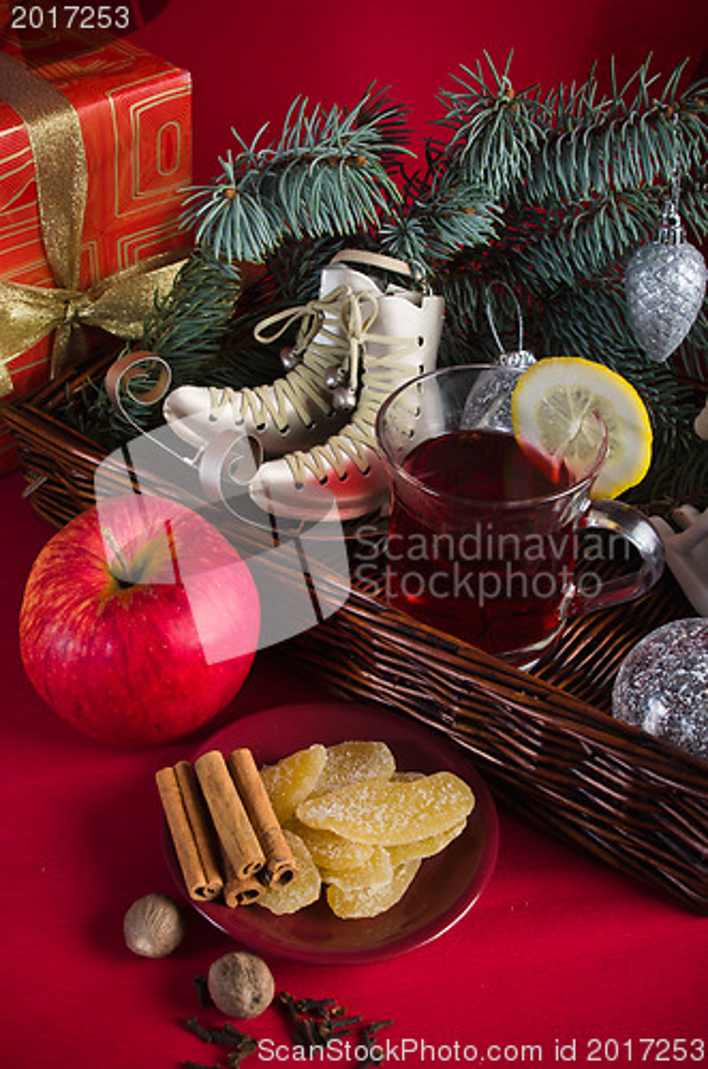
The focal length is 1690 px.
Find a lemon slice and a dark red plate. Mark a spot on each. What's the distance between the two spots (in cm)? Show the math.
Lemon slice: pixel (576, 422), depth ~ 60.1 cm
Dark red plate: pixel (431, 881), depth ~ 55.8 cm
Offset in the image plane ~ 16.4 cm
Depth offset = 60.1 - 55.8 = 4.3 cm
Straight-line distance = sqrt(offset in the image plane**2 + depth offset**2) = sqrt(16.4**2 + 4.3**2) = 17.0 cm
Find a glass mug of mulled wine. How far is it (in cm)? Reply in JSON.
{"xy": [495, 518], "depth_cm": 57.4}
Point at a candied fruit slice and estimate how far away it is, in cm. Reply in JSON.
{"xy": [392, 809], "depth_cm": 56.5}
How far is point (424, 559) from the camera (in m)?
0.60
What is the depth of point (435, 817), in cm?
56.3
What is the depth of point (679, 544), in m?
0.65
